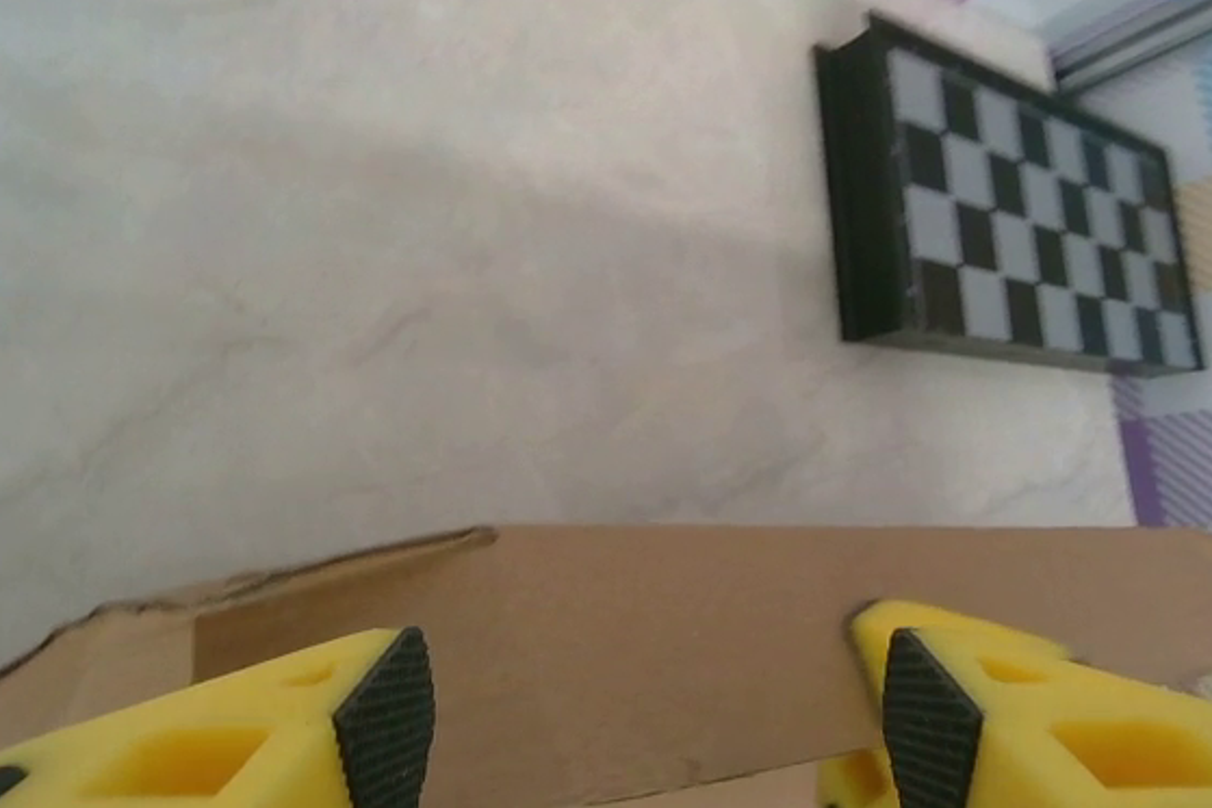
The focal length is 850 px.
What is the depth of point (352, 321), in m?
0.31
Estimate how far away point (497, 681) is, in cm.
13.2
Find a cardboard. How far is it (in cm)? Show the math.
Position in the image: (614, 663)
Edges: (615, 529), (668, 788)
Span in the image = √((668 - 615)² + (788 - 529)²) = 264 px
Actual span ≈ 4.6 cm
Distance = focal length · actual span / span in the image = 850 · 4.6 / 264 = 14.8 cm
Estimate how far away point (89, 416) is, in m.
0.26
